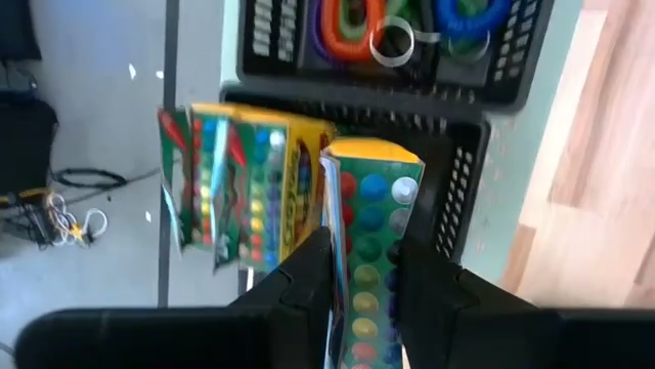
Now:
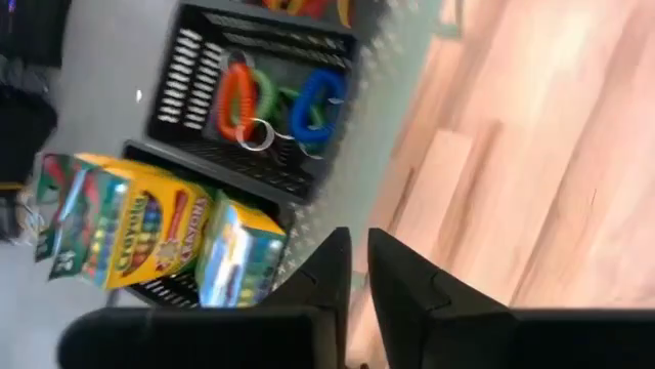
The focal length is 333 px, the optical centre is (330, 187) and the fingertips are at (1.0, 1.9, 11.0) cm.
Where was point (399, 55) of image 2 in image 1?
out of view
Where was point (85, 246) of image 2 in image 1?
[239, 225]
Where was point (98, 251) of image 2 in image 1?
[260, 228]
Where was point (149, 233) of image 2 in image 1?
[303, 195]
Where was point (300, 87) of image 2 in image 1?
out of view
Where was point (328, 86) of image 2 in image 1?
out of view
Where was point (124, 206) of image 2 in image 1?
[284, 162]
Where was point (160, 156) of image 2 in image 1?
[272, 97]
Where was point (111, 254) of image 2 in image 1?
[280, 228]
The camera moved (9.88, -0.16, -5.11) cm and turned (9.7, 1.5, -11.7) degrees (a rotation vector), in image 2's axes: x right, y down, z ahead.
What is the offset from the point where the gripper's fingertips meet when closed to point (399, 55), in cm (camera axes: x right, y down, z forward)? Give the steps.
Match in image 1: out of view, so can't triangulate
Estimated depth ~ 24.2 cm
Right of the camera = (x - centre x) * depth / focal length = (399 - 330) * 24.2 / 333 = 5.0 cm
Down from the camera = (y - centre y) * depth / focal length = (55 - 187) * 24.2 / 333 = -9.6 cm
From the fingertips = (right, down, depth) - fingertips = (5.0, -9.6, 24.2) - (1.0, 1.9, 11.0) = (4.0, -11.5, 13.2) cm
Between the fingers? no
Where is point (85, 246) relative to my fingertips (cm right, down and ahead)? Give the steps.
Match in image 1: (239, 225)
Lens distortion: small
With the camera's turn undone = (239, 225) rotated by (-9.7, -1.5, 11.7) degrees = (215, 263)
Parallax in x = 215 - 85 = 130 px
Pixels from centre = 215 - 330 = -115 px
Depth = (focal length * move right - pixels from centre * move ahead) / parallax = (333 * 9.88 - (-115) * (-5.11)) / 130 = (3290.04 - 587.65) / 130 = 2702.39 / 130 = 20.8 cm
Right of the camera ~ -15.5 cm
Down from the camera ~ 3.7 cm
From the fingertips = (right, down, depth) - fingertips = (-15.5, 3.7, 20.8) - (1.0, 1.9, 11.0) = (-16.5, 1.8, 9.8) cm
Between the fingers? no
